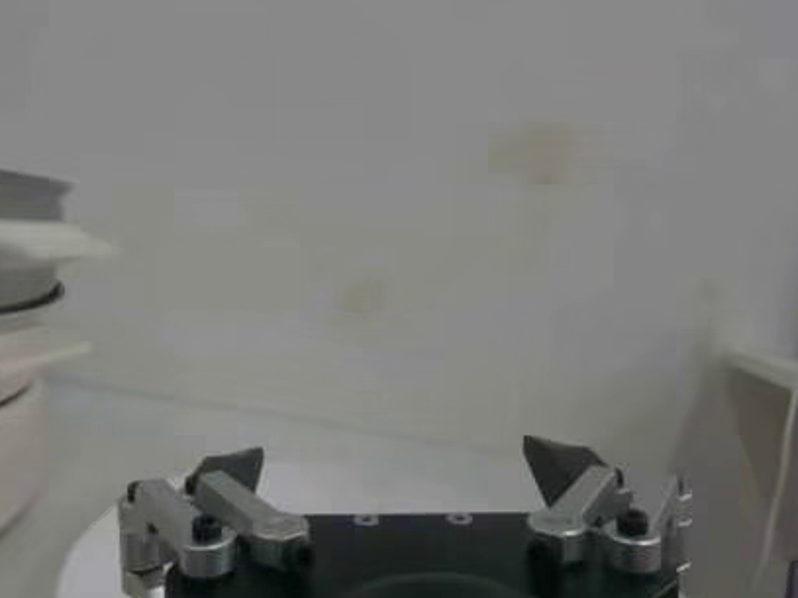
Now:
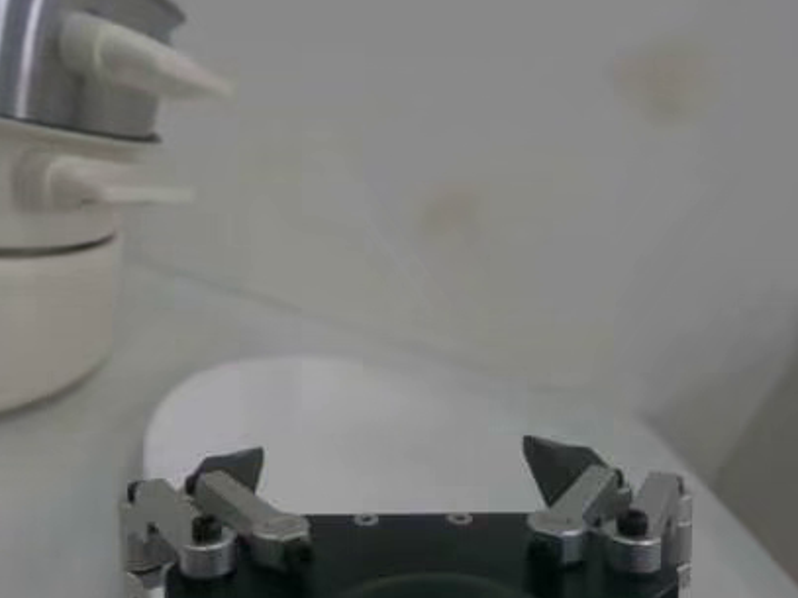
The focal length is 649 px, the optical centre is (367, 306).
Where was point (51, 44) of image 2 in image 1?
out of view
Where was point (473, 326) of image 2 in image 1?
[400, 402]
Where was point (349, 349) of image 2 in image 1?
[283, 443]
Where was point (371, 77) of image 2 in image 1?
[272, 189]
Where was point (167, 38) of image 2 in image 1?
[55, 207]
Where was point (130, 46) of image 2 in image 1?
[9, 243]
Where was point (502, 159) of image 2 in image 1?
[403, 246]
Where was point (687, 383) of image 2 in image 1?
[607, 426]
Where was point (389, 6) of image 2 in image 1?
[279, 125]
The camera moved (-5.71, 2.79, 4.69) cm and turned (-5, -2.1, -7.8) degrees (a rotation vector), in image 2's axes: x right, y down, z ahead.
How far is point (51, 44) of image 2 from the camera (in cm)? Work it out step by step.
In image 1: out of view, so can't triangulate
Depth ≈ 26.7 cm
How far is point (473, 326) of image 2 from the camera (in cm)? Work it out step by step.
In image 1: (400, 402)
Lens distortion: small
Without the rotation = (400, 402) rotated by (5, 2.1, 7.8) degrees = (414, 350)
Parallax in x = 414 − 473 = -59 px
Pixels from centre = 414 − 367 = 47 px
Depth = (focal length × move right − pixels from centre × move ahead) / parallax = (649 × (-5.71) − 47 × 4.69) / (-59) = (-3705.79 − 220.43) / (-59) = -3926.22 / (-59) = 66.5 cm
